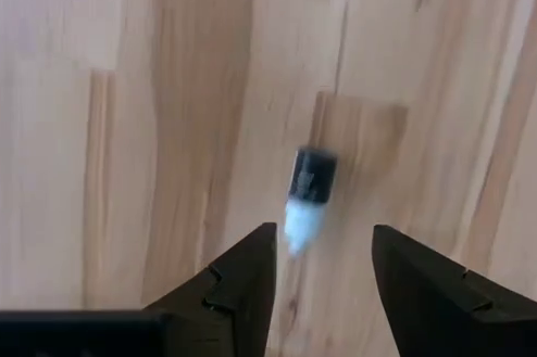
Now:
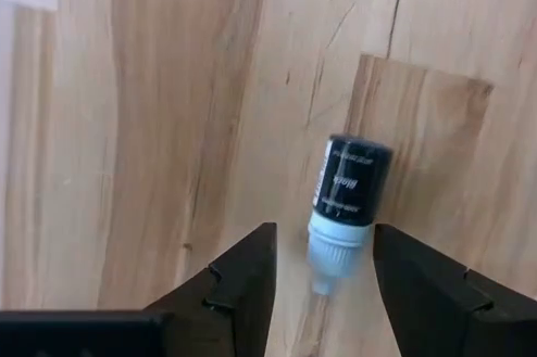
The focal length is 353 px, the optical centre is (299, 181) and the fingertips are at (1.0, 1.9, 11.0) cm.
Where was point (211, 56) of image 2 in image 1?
[217, 98]
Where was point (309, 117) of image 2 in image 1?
[284, 133]
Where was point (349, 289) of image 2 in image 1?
[318, 246]
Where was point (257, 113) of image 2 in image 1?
[248, 133]
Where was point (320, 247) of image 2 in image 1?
[294, 221]
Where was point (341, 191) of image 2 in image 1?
[306, 183]
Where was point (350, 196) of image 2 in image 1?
[313, 186]
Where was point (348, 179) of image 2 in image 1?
[311, 176]
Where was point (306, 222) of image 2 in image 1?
[286, 204]
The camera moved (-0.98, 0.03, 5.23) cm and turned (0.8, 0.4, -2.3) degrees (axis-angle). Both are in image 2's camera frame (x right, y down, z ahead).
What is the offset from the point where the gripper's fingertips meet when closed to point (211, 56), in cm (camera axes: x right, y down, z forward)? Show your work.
In image 1: (217, 98)
Lens distortion: small
Corrected for the turn = (217, 98) rotated by (-0.8, -0.4, 2.3) degrees = (218, 100)
Parallax in y = 100 - 56 = 44 px
Pixels from centre = 100 - 181 = -81 px
Depth = (focal length * move down - pixels from centre * move ahead) / parallax = (353 * 0.03 - (-81) * 5.23) / 44 = (10.59 - (-423.63)) / 44 = 434.22 / 44 = 9.9 cm
Right of the camera = (x - centre x) * depth / focal length = (211 - 299) * 9.9 / 353 = -2.5 cm
Down from the camera = (y - centre y) * depth / focal length = (56 - 181) * 9.9 / 353 = -3.5 cm
From the fingertips = (right, down, depth) - fingertips = (-2.5, -3.5, 9.9) - (1.0, 1.9, 11.0) = (-3.5, -5.4, -1.1) cm
Is that point where the fingertips would close? no
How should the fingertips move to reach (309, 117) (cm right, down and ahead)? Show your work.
In image 1: (284, 133)
Lens distortion: small
Corrected for the turn = (284, 133) rotated by (-0.8, -0.4, 2.3) degrees = (283, 137)
Parallax in x = 283 - 309 = -26 px
Pixels from centre = 283 - 299 = -16 px
Depth = (focal length * move right - pixels from centre * move ahead) / parallax = (353 * (-0.98) - (-16) * 5.23) / (-26) = (-345.94 - (-83.68)) / (-26) = -262.26 / (-26) = 10.1 cm
Right of the camera = (x - centre x) * depth / focal length = (309 - 299) * 10.1 / 353 = 0.3 cm
Down from the camera = (y - centre y) * depth / focal length = (117 - 181) * 10.1 / 353 = -1.8 cm
From the fingertips = (right, down, depth) - fingertips = (0.3, -1.8, 10.1) - (1.0, 1.9, 11.0) = (-0.7, -3.7, -0.9) cm
Is that point where the fingertips would close? no
